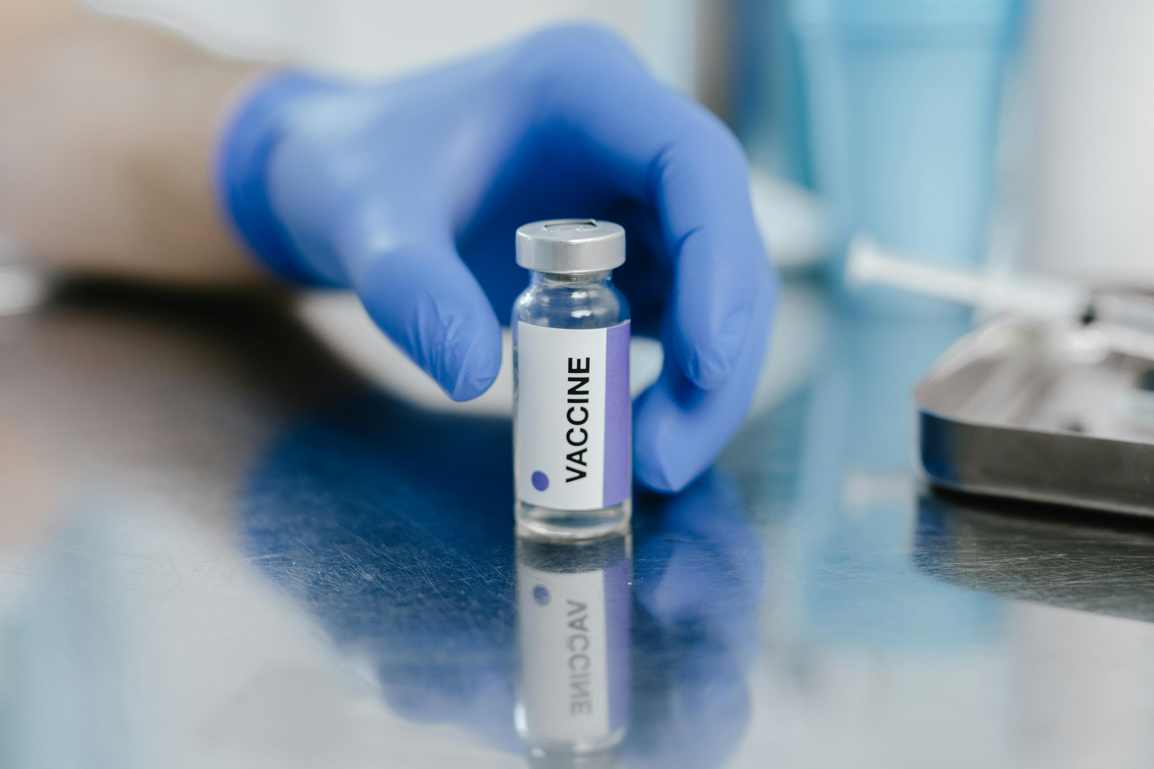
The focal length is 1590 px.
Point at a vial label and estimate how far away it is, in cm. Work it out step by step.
Position in the image: (574, 417)
Endpoints: (571, 330), (574, 507)
Size in pixels = √((574 - 571)² + (507 - 330)²) = 177 px
Physical size ≈ 3.4 cm
Depth = focal length · physical size / size in pixels = 1590 · 3.4 / 177 = 30.5 cm
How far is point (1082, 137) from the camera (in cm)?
45.3
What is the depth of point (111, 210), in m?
0.486
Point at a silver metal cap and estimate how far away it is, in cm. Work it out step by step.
Position in the image: (570, 246)
Endpoints: (517, 246), (624, 246)
Size in pixels = 624 - 517 = 107 px
Physical size ≈ 2.0 cm
Depth = focal length · physical size / size in pixels = 1590 · 2.0 / 107 = 29.7 cm
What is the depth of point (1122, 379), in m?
0.379
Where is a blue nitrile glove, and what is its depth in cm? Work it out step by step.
Position in the image: (500, 174)
Endpoints: (232, 123), (772, 303)
Size in pixels = √((772 - 232)² + (303 - 123)²) = 569 px
Physical size ≈ 12.9 cm
Depth = focal length · physical size / size in pixels = 1590 · 12.9 / 569 = 36.0 cm
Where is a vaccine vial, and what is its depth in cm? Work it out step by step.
Position in the image: (571, 383)
Endpoints: (569, 219), (571, 537)
Size in pixels = √((571 - 569)² + (537 - 219)²) = 318 px
Physical size ≈ 6.1 cm
Depth = focal length · physical size / size in pixels = 1590 · 6.1 / 318 = 30.5 cm
